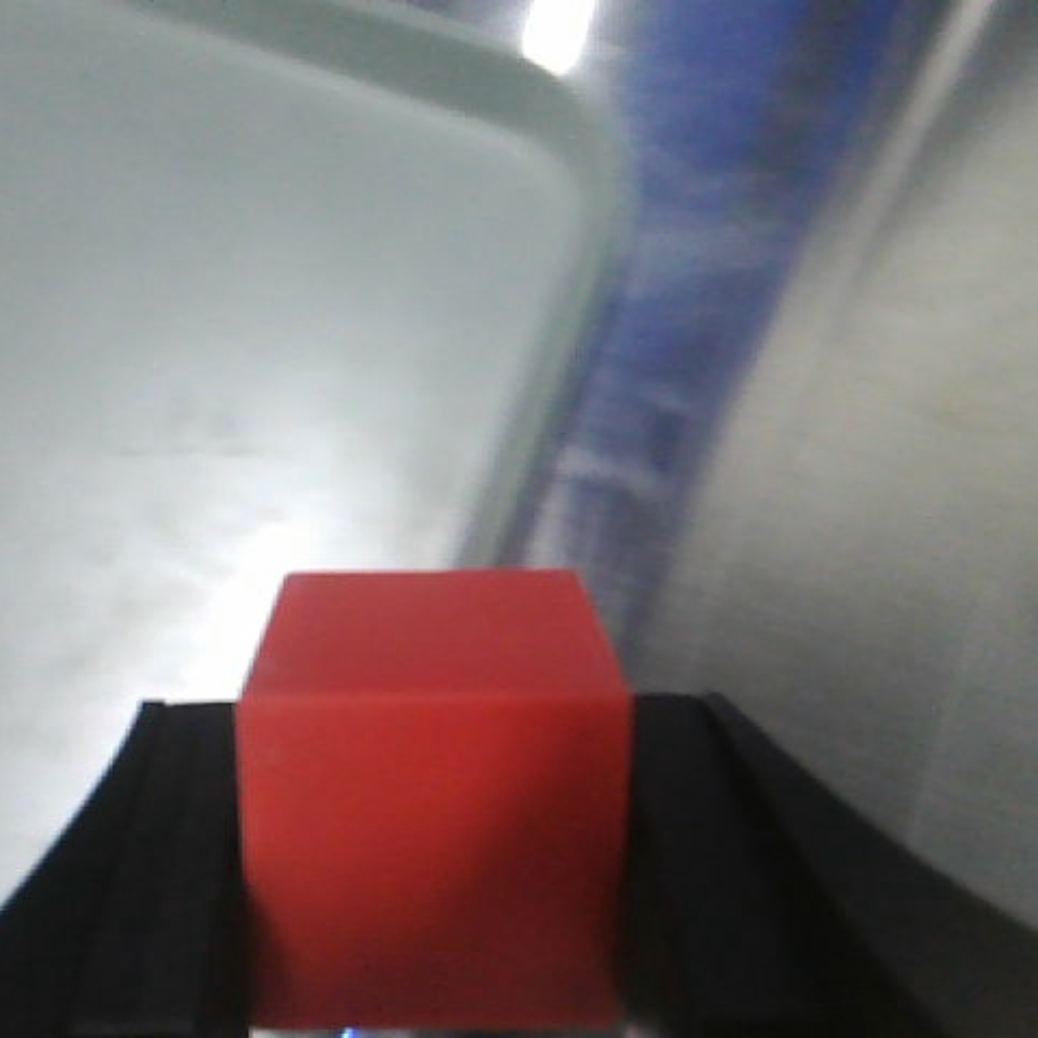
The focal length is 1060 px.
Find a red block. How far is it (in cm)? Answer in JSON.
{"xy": [437, 719], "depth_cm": 9.2}
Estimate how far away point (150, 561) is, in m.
0.205
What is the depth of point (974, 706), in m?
0.198
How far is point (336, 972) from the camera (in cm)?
9.7
